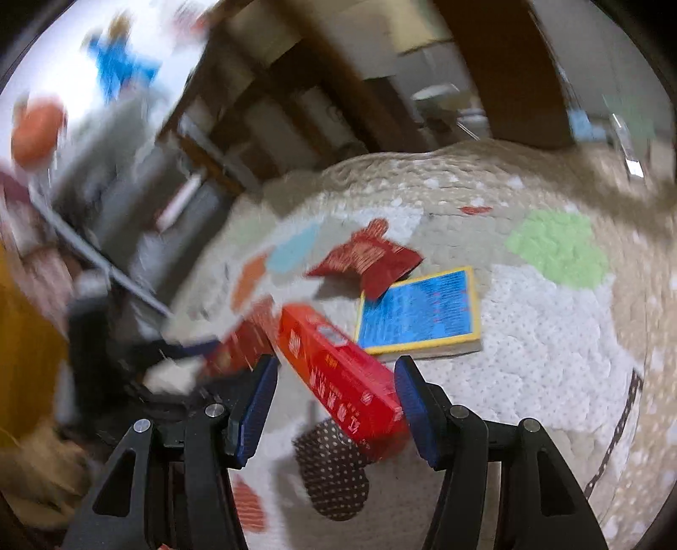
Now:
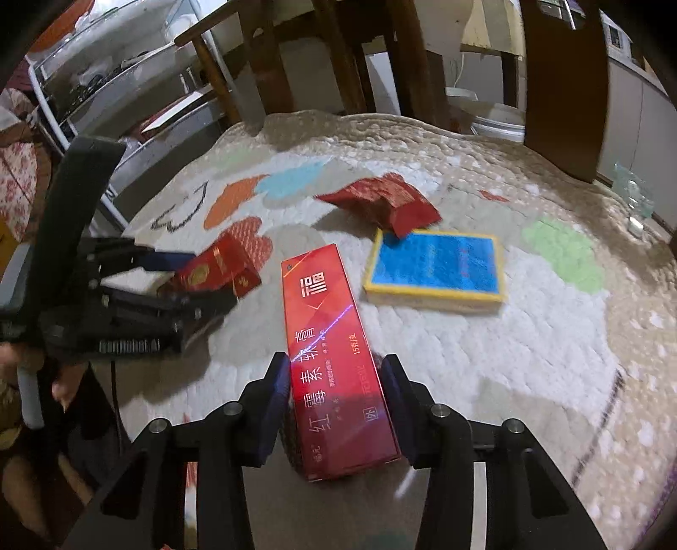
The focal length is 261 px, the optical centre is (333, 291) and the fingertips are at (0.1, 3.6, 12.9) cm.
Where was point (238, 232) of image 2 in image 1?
[256, 313]
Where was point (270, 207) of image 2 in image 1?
[279, 282]
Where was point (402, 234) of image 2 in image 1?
[378, 293]
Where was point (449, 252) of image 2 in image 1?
[423, 299]
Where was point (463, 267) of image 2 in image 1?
[436, 312]
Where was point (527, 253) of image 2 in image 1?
[511, 266]
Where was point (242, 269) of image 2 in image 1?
[254, 354]
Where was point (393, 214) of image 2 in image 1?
[362, 279]
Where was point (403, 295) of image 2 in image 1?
[385, 354]
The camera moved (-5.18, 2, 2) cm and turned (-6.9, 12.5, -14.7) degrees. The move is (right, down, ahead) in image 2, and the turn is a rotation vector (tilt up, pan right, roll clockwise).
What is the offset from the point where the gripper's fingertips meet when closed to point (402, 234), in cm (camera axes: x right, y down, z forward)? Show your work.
Match in image 1: (378, 293)
Lens distortion: small
Without the rotation = (378, 293) rotated by (6.9, -12.5, 14.7) degrees = (323, 266)
Disparity in x = 323 - 402 = -79 px
Pixels from centre = 323 - 333 = -10 px
Depth = (focal length * move right - pixels from centre * move ahead) / disparity = (261 * (-5.18) - (-10) * 2) / (-79) = (-1351.98 - (-20)) / (-79) = -1331.98 / (-79) = 16.9 cm
Right of the camera ~ 4.6 cm
Down from the camera ~ -3.9 cm
Offset = (right, down, depth) - fingertips = (4.6, -3.9, 16.9) - (0.1, 3.6, 12.9) = (4.5, -7.5, 4.0) cm
Between the fingers? no
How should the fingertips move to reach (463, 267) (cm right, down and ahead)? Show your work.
Match in image 1: (436, 312)
Lens distortion: small
Without the rotation = (436, 312) rotated by (6.9, -12.5, 14.7) degrees = (370, 297)
Disparity in x = 370 - 463 = -93 px
Pixels from centre = 370 - 333 = 37 px
Depth = (focal length * move right - pixels from centre * move ahead) / disparity = (261 * (-5.18) - 37 * 2) / (-93) = (-1351.98 - 74) / (-93) = -1425.98 / (-93) = 15.3 cm
Right of the camera ~ 8.4 cm
Down from the camera ~ -1.6 cm
Offset = (right, down, depth) - fingertips = (8.4, -1.6, 15.3) - (0.1, 3.6, 12.9) = (8.3, -5.2, 2.4) cm
Between the fingers? no
